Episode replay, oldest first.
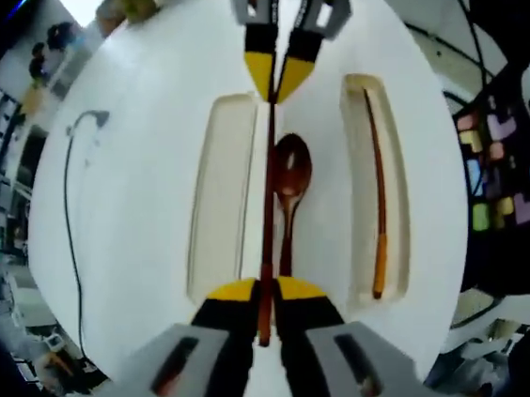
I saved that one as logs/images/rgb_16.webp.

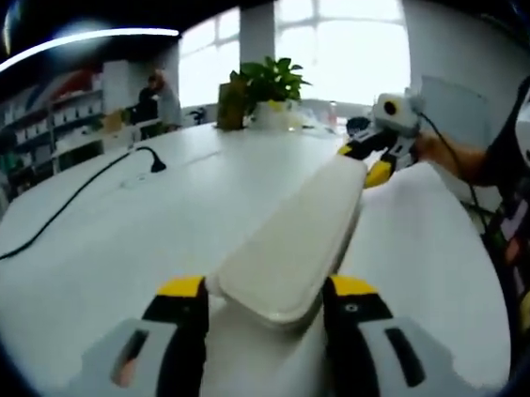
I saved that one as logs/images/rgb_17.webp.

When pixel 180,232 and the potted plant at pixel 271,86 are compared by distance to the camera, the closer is pixel 180,232.
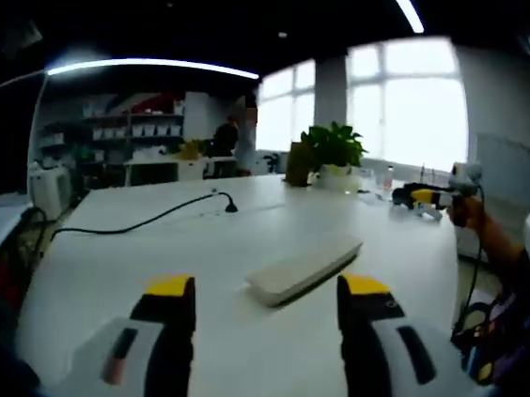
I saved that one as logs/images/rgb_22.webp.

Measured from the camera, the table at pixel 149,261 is 11.4 inches away.
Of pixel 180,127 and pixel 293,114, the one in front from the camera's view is pixel 293,114.
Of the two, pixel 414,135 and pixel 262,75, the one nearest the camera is pixel 414,135.
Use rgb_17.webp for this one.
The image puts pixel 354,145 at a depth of 11.1 inches.
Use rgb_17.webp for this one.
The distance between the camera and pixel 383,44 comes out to 57.0 inches.
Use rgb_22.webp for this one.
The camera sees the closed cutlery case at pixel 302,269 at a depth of 10.3 inches.
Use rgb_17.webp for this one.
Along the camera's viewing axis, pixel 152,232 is 7.6 inches out.
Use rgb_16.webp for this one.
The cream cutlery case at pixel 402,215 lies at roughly 6.3 inches from the camera.
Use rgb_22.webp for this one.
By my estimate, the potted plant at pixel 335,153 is 38.6 inches from the camera.
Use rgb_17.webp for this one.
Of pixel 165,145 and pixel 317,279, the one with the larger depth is pixel 165,145.
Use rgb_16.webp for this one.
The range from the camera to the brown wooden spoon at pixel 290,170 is 6.7 inches.
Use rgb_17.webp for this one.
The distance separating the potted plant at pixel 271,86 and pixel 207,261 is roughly 33.8 inches.
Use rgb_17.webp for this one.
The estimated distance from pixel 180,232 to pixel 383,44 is 105.4 inches.
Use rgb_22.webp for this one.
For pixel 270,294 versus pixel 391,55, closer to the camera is pixel 270,294.
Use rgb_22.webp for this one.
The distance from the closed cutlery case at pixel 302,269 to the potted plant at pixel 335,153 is 33.8 inches.
